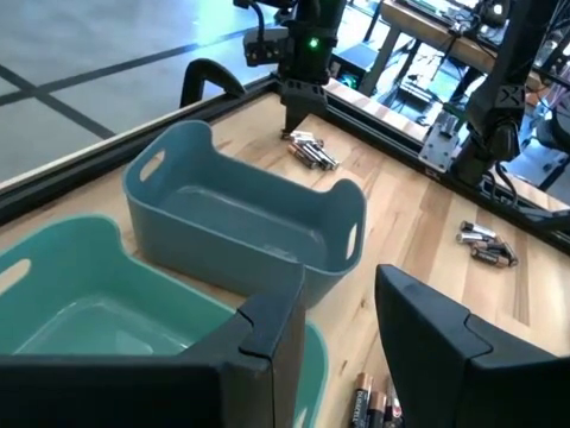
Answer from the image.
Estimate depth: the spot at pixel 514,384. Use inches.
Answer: 1.8
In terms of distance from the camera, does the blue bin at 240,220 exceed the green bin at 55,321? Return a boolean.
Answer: true
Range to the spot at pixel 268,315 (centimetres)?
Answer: 7.4
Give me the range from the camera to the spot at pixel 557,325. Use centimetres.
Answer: 45.0
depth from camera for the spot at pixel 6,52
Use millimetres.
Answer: 2077
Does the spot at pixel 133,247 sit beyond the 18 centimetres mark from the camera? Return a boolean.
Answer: true
